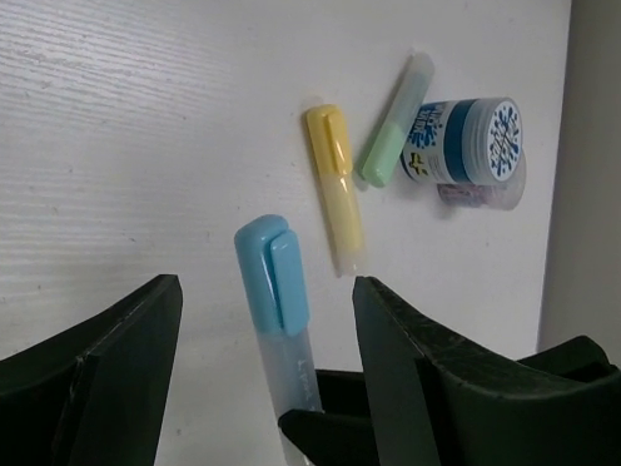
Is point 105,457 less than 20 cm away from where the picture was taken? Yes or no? yes
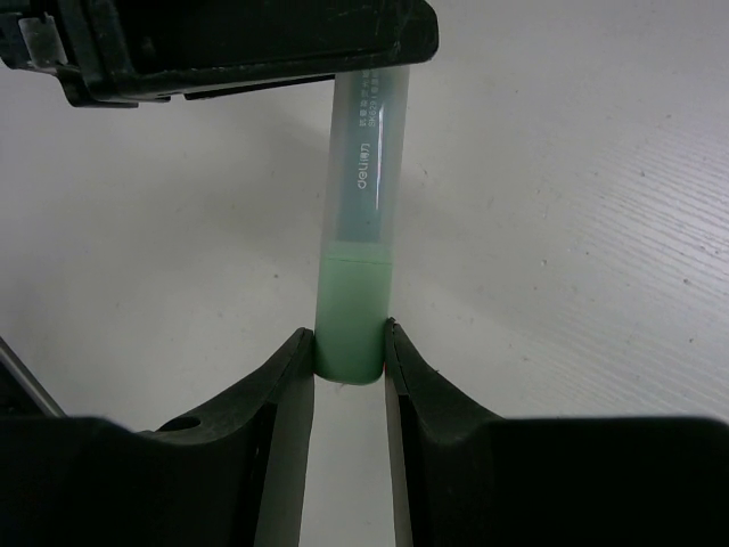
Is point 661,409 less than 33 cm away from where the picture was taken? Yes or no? yes
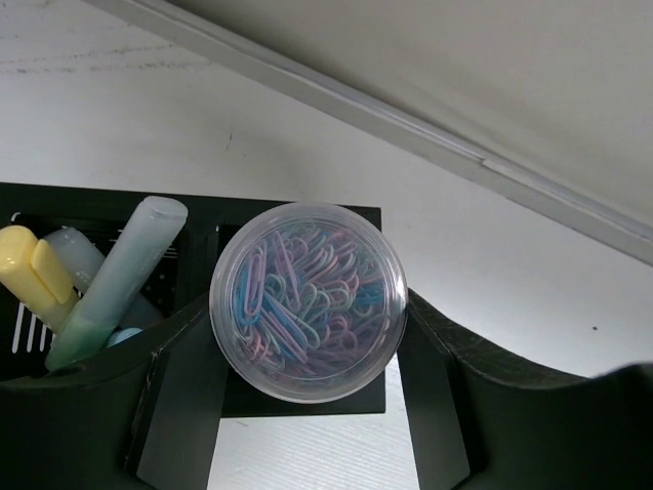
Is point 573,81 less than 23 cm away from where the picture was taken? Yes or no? no
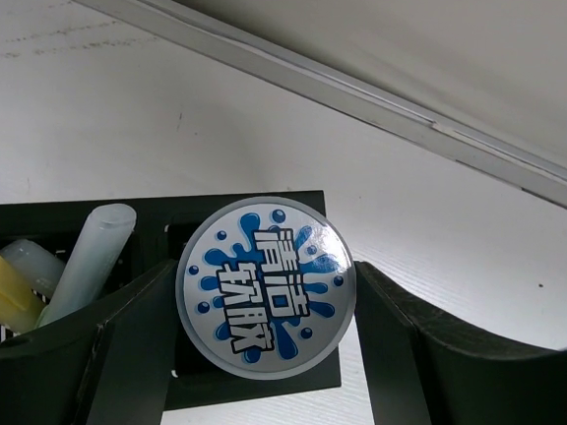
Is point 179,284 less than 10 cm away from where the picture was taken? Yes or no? no
